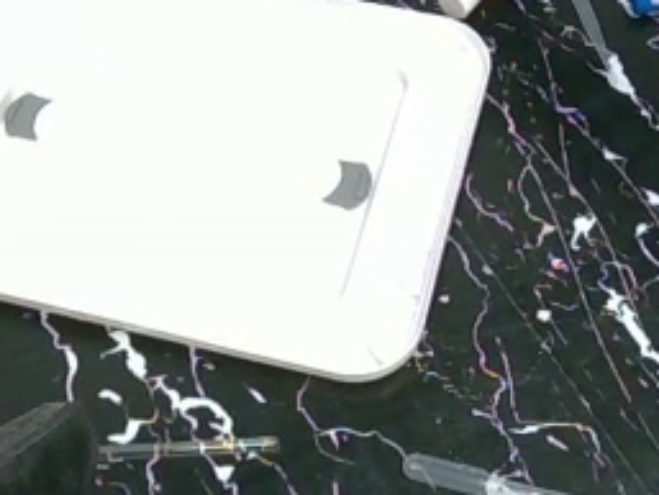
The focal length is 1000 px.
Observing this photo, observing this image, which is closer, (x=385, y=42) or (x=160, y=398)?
(x=160, y=398)

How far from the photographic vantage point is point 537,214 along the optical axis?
510 millimetres

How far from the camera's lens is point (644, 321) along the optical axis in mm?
476

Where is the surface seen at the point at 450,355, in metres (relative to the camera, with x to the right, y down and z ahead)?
(0.058, 0.052, 0.474)

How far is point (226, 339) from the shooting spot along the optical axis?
0.471 metres

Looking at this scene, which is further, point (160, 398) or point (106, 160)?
point (106, 160)

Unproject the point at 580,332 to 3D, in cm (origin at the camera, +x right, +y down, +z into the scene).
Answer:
(12.1, 4.1, 47.5)

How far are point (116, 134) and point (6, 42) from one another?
0.091m

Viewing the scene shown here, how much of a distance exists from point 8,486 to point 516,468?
35.5 centimetres

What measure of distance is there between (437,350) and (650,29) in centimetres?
23.5

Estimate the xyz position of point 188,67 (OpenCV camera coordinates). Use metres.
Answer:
(-0.077, -0.098, 0.563)

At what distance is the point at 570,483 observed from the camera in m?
0.439

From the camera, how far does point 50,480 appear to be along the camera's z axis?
0.436ft

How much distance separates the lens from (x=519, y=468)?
1.457 feet

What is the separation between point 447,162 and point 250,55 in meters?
0.132

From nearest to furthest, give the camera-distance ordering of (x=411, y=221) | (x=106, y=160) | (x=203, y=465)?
(x=203, y=465) < (x=411, y=221) < (x=106, y=160)

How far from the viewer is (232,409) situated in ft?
1.535

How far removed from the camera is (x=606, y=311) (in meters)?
0.480

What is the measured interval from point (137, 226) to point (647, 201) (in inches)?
10.29

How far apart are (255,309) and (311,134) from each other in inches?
4.25

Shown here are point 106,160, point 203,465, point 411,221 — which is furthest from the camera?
point 106,160

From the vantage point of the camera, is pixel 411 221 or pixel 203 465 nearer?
pixel 203 465

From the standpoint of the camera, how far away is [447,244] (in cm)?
50.4
